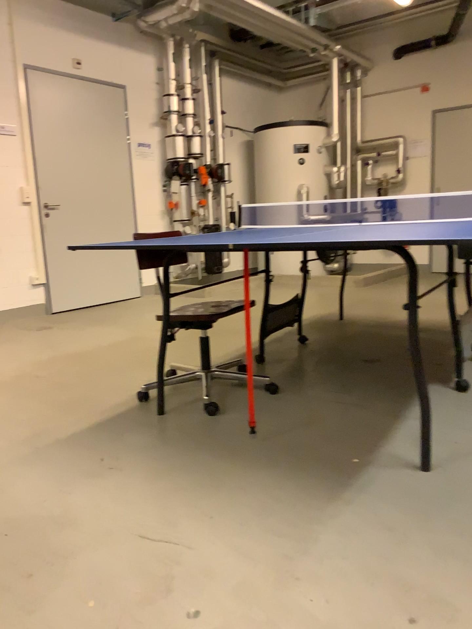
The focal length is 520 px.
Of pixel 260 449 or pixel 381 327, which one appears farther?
pixel 381 327

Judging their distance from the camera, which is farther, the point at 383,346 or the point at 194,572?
the point at 383,346

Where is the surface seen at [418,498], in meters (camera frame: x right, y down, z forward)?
(0.53, 0.56, 1.52)

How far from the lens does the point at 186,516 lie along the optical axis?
1488 mm

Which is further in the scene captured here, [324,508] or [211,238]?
[211,238]

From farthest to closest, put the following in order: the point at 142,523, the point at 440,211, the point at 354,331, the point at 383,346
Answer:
the point at 354,331
the point at 383,346
the point at 440,211
the point at 142,523

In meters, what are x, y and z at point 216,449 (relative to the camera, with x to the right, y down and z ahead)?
(-0.07, 0.52, 1.91)

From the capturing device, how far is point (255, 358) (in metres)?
2.98

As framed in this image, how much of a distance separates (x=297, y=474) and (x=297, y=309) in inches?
62.4

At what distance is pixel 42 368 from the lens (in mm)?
3076

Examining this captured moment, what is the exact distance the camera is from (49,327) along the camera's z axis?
4.27 meters

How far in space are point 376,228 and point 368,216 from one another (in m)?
1.35

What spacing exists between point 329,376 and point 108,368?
126cm

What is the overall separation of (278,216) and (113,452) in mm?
1893

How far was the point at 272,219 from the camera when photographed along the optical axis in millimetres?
3250

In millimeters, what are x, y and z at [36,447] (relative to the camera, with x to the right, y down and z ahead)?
(-756, 533, 1991)

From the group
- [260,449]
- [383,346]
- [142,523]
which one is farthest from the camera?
[383,346]

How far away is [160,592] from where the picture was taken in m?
1.19

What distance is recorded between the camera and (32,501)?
5.28 feet

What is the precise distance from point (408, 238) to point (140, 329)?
9.41 feet

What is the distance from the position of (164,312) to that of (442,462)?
1.35 metres

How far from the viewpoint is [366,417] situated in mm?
2135

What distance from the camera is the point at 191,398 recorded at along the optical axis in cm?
246
